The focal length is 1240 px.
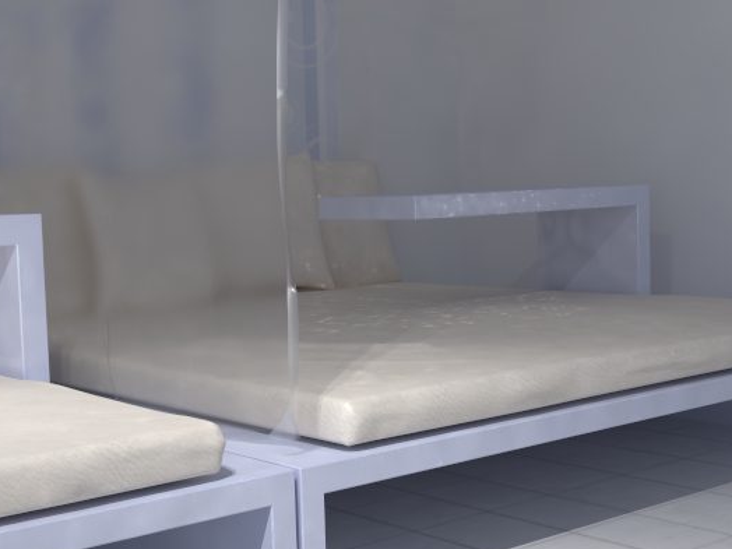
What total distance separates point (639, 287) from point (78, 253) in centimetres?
213

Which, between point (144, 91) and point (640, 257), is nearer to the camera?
point (144, 91)

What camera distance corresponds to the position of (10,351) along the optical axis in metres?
2.70

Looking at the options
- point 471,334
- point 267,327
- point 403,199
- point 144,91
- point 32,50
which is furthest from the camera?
point 403,199

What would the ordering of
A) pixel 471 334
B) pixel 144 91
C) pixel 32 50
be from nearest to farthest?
1. pixel 144 91
2. pixel 32 50
3. pixel 471 334

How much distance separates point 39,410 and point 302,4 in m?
3.11

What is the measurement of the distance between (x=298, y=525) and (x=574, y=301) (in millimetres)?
1955

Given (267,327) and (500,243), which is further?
(500,243)

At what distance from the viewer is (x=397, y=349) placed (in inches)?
111

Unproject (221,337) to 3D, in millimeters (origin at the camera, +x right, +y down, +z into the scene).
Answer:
(-274, 119, 2333)

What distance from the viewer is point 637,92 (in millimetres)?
4661

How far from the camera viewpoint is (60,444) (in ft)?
6.24

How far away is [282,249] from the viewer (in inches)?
84.7

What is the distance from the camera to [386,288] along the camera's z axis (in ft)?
15.0

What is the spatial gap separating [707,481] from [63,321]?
5.51 ft

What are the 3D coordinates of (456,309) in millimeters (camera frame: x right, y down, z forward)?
(260, 102, 3671)

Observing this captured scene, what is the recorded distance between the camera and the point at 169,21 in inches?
92.4

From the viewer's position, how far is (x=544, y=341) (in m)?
3.00

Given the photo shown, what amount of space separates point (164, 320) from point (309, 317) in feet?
4.05

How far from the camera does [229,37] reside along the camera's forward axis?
2.20 metres

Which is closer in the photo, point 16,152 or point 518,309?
point 16,152

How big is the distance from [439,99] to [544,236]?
3.49ft

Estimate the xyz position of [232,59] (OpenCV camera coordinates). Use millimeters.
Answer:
(-237, -383, 2196)
